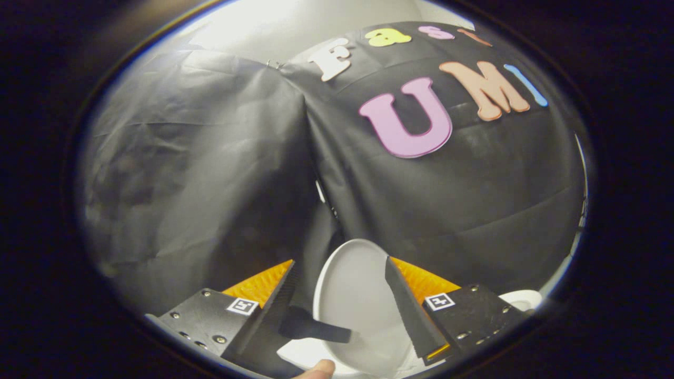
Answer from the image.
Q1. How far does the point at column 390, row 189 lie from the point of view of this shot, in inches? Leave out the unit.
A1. 25.3

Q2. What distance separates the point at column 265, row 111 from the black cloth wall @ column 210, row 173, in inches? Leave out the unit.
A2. 15.0

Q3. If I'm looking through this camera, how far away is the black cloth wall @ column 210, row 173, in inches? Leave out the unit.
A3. 15.1

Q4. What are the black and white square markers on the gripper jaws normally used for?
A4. They are normally used to let a camera track the position of the jaws.

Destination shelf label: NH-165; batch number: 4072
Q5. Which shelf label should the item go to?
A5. NH-165

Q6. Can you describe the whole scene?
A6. A fisheye view shows two gripper jaws with orange parts in front of a black cloth backdrop. Colourful letters on the cloth read "Fast UMI", and a pale wall shows above it. A pale oval object stands upright between the jaws, with a fingertip visible at the bottom edge.

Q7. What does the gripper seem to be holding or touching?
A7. Its right jaw seems to be touching a pale, oval, upright piece, though it isn't clear whether the gripper is holding it.

